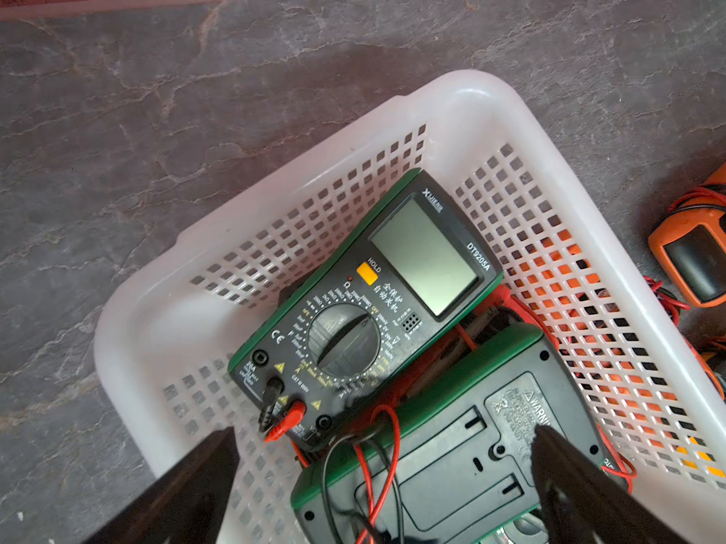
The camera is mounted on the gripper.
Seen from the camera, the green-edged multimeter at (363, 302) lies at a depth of 7.3 inches.
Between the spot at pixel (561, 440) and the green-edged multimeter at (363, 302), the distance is 4.7 inches.
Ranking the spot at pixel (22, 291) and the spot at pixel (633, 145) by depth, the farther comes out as the spot at pixel (633, 145).
